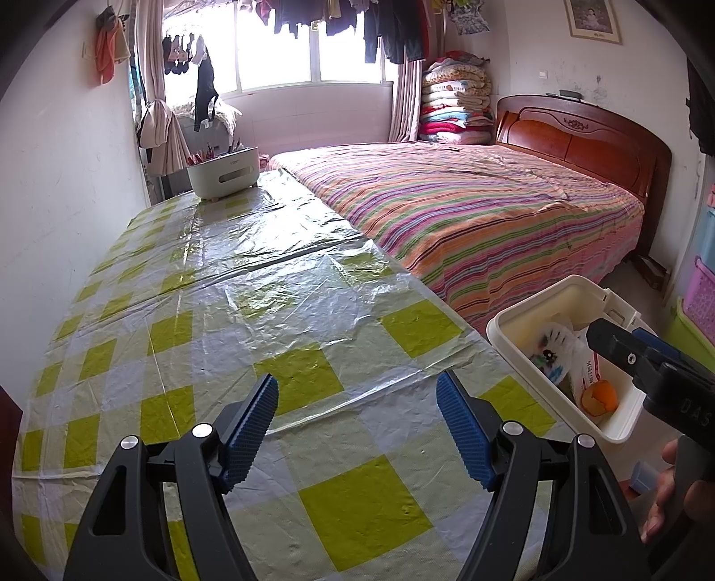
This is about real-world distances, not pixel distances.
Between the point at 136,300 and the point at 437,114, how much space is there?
2.882 m

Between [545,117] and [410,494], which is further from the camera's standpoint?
[545,117]

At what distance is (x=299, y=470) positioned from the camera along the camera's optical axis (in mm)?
138

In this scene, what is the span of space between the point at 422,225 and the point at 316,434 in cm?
34.5

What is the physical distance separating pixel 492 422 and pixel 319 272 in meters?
0.259

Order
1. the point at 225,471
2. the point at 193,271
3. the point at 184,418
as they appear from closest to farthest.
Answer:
the point at 225,471 → the point at 184,418 → the point at 193,271

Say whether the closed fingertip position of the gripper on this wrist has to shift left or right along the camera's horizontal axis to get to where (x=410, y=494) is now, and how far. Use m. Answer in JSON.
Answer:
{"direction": "right", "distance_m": 0.030}

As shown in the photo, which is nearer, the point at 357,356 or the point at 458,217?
the point at 357,356

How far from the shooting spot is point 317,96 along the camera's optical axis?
212.9cm

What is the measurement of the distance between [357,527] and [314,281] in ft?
0.783

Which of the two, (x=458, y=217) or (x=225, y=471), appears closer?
(x=225, y=471)

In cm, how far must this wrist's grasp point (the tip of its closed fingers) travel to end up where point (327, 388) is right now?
6.4

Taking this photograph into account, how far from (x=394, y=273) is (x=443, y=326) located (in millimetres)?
95

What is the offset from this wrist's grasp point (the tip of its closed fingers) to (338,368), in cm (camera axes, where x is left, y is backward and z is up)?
(1.3, -7.0, -1.4)

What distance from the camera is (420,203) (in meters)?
0.472

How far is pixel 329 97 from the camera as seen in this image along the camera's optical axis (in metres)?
2.172

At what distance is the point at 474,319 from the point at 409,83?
2880 millimetres

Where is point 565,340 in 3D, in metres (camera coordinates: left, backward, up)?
(-0.216, -0.223, -0.038)

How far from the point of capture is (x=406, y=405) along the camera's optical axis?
17.2 cm

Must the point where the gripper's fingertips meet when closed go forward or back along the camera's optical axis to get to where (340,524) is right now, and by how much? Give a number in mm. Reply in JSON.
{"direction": "back", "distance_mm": 19}

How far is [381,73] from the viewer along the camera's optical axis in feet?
7.116

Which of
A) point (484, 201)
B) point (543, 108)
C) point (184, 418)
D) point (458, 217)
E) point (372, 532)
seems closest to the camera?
point (372, 532)

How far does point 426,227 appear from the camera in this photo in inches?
15.70

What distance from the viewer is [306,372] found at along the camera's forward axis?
198 mm

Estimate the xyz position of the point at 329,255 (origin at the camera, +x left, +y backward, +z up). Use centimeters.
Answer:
(3.4, -33.9, 6.0)

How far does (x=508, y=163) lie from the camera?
1107 mm

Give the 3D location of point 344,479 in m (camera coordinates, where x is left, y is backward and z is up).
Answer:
(0.007, -0.133, -0.100)
